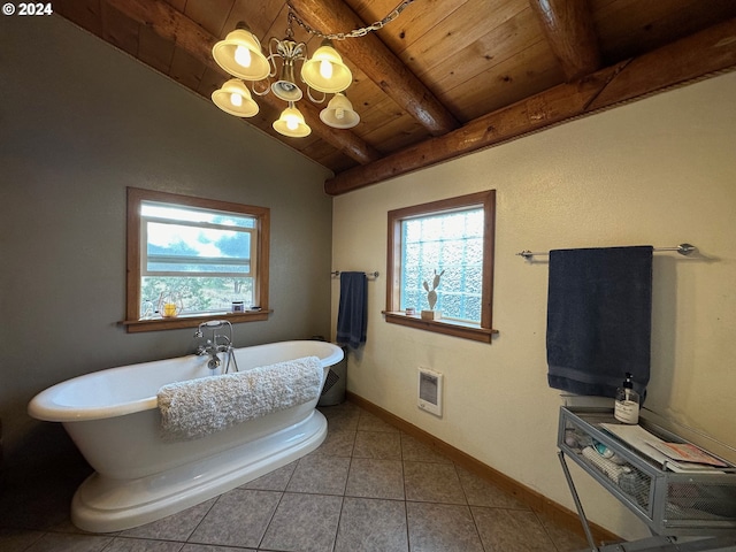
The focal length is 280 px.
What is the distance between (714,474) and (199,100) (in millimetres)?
3628

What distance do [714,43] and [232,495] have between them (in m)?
3.17

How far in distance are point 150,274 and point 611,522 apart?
10.9ft

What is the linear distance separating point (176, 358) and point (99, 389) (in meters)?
0.50

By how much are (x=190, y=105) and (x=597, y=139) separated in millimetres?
2906

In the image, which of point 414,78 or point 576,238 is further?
point 414,78

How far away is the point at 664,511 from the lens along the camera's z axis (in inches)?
34.5

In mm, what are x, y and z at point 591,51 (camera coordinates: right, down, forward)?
(1035, -1041, 1312)

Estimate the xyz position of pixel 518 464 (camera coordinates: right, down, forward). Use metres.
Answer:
(0.91, 1.14, 1.72)

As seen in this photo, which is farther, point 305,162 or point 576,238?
point 305,162

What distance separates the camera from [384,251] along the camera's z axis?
259 centimetres

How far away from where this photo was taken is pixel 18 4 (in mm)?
1778

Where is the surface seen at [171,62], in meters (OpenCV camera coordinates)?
(-1.48, -1.60, 2.13)

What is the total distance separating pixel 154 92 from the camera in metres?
2.22

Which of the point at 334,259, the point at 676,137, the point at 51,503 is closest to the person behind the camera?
the point at 676,137

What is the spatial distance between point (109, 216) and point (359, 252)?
6.46 ft

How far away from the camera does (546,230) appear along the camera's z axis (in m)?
1.61

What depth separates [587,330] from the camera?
55.4 inches

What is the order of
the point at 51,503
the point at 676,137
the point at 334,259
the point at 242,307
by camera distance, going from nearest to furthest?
the point at 676,137 → the point at 51,503 → the point at 242,307 → the point at 334,259

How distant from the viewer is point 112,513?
4.78 feet

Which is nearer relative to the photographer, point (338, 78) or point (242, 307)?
point (338, 78)

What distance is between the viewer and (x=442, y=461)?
6.73 feet

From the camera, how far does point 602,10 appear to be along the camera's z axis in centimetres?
124
